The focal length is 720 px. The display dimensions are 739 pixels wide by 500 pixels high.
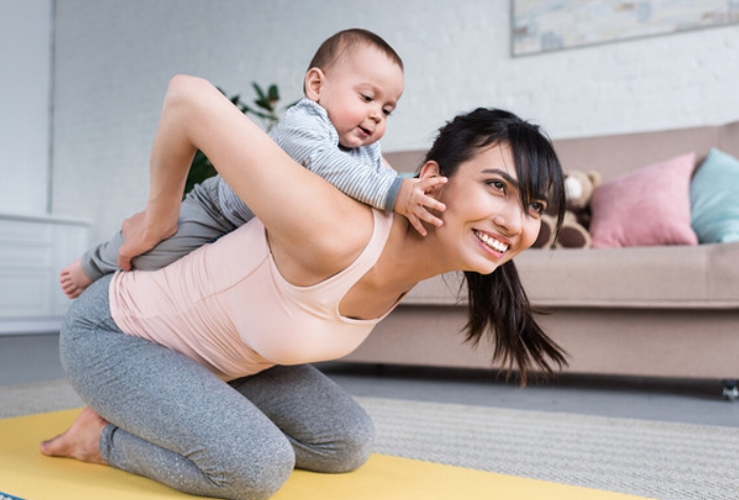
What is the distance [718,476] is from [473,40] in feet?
10.1

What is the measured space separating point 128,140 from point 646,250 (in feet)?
13.7

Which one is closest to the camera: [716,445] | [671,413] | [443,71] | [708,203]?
[716,445]

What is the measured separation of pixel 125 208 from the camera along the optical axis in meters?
5.49

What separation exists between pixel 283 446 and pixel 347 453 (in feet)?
0.82

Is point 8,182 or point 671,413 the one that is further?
point 8,182

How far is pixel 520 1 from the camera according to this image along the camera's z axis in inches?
154

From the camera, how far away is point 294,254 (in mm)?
1118

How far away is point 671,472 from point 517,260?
1.11 m

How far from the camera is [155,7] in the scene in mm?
5391

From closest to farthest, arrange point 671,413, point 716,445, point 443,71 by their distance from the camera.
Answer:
point 716,445 → point 671,413 → point 443,71

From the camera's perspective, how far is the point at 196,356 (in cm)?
138

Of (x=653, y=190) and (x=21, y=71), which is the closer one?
(x=653, y=190)

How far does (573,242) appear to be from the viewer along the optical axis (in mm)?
2777

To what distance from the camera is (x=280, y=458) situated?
3.97ft

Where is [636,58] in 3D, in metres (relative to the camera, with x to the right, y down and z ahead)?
(1.35, -0.97, 3.67)

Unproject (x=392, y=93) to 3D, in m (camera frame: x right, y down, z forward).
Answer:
(0.04, -0.29, 1.36)

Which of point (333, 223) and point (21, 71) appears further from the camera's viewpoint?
point (21, 71)

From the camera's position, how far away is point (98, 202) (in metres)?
5.63

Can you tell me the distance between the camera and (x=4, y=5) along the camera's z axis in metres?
5.45

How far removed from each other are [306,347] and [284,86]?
151 inches

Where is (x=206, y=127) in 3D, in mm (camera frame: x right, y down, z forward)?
(-248, -186, 1102)

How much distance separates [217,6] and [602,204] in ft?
11.0
